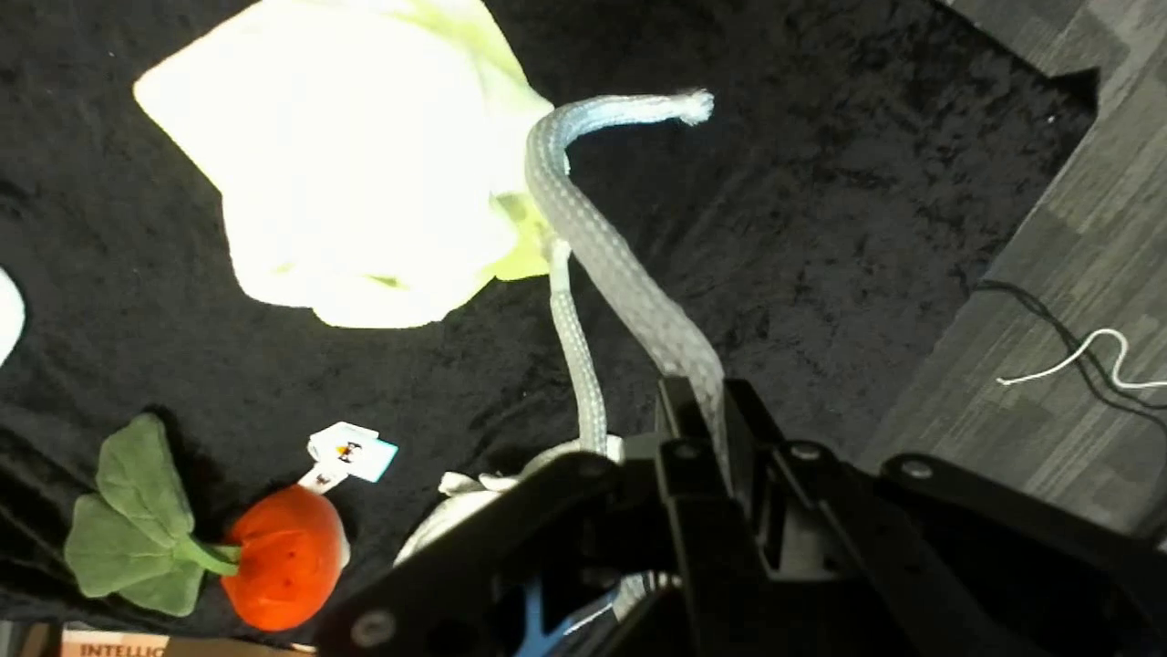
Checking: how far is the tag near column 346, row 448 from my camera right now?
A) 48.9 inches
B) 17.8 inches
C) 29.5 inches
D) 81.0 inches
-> B) 17.8 inches
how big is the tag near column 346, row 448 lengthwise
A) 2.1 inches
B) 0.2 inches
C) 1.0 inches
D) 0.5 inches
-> A) 2.1 inches
